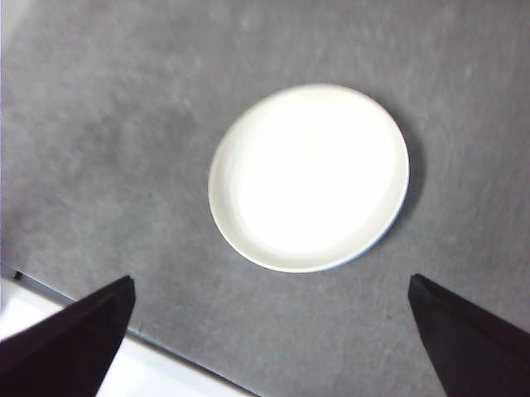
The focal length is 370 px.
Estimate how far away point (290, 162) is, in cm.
40.7
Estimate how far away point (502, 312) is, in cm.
30.6
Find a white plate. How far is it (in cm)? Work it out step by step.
Pixel: (308, 175)
Edge pixels: (209, 178), (408, 178)
Apparent span = 408 - 209 = 199 px
Physical span: about 21.2 cm
Distance = focal length * physical span / apparent span = 370 * 21.2 / 199 = 39.4 cm
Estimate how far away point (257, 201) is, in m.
0.41
